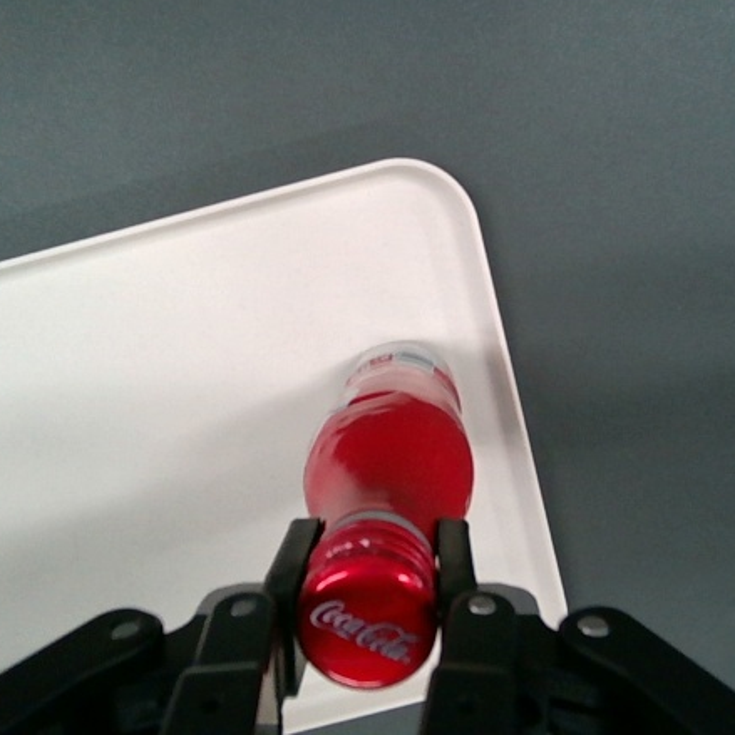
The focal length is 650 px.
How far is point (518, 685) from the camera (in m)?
0.09
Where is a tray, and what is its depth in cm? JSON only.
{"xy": [96, 409], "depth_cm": 30.3}
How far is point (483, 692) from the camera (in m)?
0.08
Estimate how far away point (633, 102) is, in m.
0.29
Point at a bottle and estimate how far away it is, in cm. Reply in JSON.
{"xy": [390, 466], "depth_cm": 17.4}
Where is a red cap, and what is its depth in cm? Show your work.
Position in the image: (367, 596)
Endpoints: (367, 516), (367, 687)
Size in pixels = 687 − 516 = 171 px
Physical size ≈ 3.3 cm
Depth = focal length × physical size / size in pixels = 650 × 3.3 / 171 = 12.5 cm
